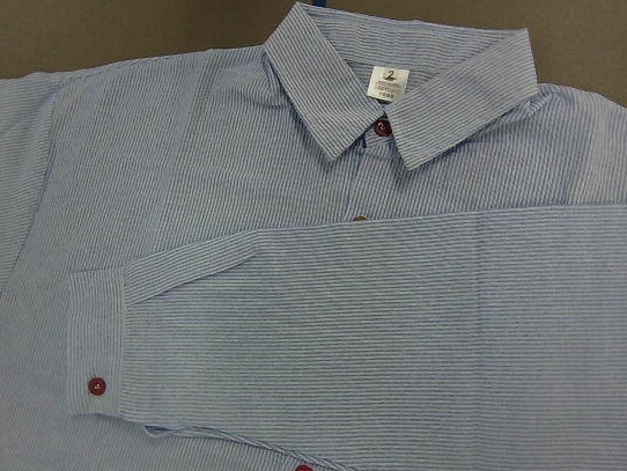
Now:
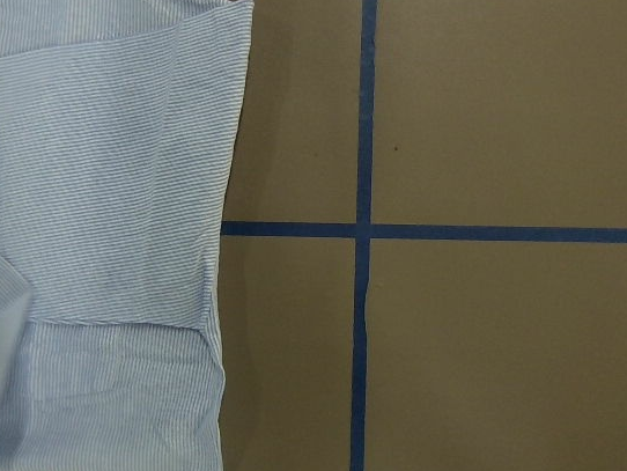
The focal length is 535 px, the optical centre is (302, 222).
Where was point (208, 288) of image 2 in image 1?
out of view
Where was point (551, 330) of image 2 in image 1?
out of view
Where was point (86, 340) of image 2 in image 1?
out of view
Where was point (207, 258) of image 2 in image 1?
out of view
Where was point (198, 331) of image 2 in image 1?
out of view
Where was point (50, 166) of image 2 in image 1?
[547, 336]
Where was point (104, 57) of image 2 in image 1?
[622, 222]
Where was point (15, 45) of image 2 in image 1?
[511, 197]
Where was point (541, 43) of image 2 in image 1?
out of view
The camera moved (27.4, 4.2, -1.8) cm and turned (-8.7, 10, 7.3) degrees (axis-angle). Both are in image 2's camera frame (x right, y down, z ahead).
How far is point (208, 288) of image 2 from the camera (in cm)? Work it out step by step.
Match in image 1: out of view, so can't triangulate
Depth: about 36.4 cm
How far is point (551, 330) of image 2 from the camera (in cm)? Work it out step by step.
Match in image 1: out of view, so can't triangulate
Depth: about 36.6 cm
